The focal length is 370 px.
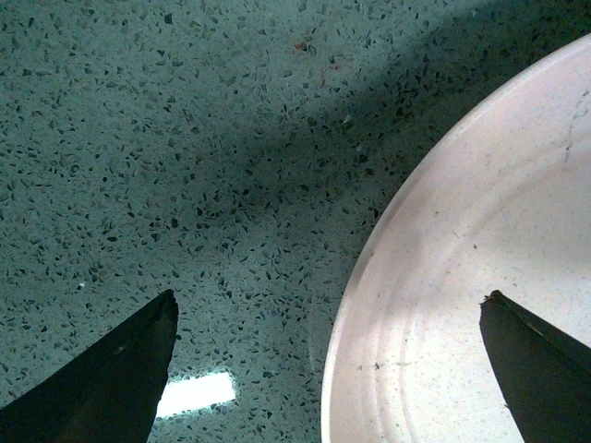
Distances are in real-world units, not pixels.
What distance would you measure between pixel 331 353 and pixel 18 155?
0.398 feet

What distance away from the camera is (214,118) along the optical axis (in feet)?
0.401

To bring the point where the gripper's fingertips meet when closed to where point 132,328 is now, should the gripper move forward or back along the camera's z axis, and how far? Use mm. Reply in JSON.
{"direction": "back", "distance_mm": 21}

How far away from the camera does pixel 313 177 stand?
12.5 cm

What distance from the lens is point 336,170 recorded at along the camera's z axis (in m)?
0.125

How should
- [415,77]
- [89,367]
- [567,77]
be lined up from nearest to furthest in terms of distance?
1. [89,367]
2. [567,77]
3. [415,77]

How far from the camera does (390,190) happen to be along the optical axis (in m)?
0.126

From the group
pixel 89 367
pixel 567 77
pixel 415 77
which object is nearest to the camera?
pixel 89 367

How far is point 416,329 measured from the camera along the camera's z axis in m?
0.129

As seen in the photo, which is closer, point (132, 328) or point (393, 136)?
point (132, 328)

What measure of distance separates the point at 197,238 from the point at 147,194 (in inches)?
0.89

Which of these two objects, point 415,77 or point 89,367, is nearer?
point 89,367

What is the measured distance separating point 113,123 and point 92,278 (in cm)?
5.4

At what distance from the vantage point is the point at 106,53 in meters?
0.119

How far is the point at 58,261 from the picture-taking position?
128 mm

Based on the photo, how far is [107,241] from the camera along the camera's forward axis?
0.127 m

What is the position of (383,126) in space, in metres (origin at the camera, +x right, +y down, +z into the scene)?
(0.030, -0.033, 0.123)

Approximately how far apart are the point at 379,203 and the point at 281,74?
54mm

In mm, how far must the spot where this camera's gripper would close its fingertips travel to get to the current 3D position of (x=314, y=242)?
31

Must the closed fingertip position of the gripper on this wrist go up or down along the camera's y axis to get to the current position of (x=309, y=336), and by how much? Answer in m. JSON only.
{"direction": "down", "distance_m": 0.018}

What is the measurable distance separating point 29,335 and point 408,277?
136 millimetres

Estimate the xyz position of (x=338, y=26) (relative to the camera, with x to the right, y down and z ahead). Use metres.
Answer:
(0.014, -0.065, 0.119)

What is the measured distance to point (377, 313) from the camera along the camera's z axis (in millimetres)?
122

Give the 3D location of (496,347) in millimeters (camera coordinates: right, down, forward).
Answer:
(52, 31, 94)

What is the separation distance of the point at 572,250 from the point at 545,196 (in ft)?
0.072

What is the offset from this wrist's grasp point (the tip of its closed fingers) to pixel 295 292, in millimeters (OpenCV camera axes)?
(-9, 2, 29)

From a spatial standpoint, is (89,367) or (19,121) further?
(19,121)
